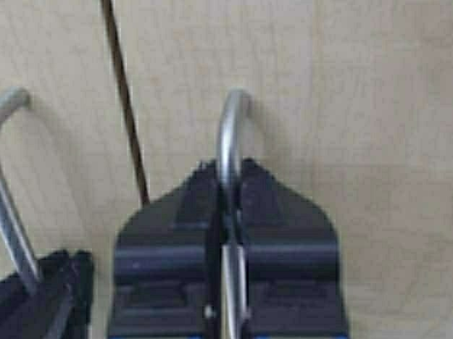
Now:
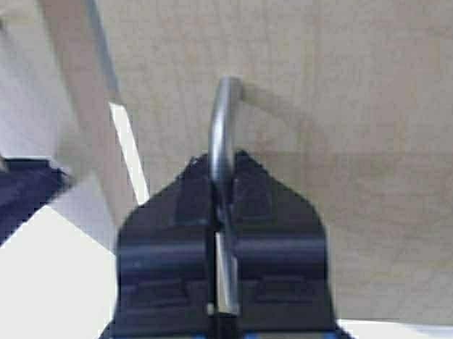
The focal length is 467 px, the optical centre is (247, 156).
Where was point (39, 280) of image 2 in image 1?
out of view
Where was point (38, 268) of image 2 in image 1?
out of view
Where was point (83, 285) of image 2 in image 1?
out of view
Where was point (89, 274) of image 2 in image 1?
out of view
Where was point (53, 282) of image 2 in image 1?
out of view
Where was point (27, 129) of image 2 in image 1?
out of view
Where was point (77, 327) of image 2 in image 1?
out of view
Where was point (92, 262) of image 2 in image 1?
out of view
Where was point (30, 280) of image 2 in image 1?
out of view
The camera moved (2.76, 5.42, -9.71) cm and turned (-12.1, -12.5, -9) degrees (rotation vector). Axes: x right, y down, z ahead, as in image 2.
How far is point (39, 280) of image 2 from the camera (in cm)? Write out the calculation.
Same point in image 1: out of view, so can't triangulate
Depth ≈ 60.0 cm
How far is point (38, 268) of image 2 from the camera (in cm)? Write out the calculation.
Same point in image 1: out of view, so can't triangulate
Depth ≈ 61.3 cm
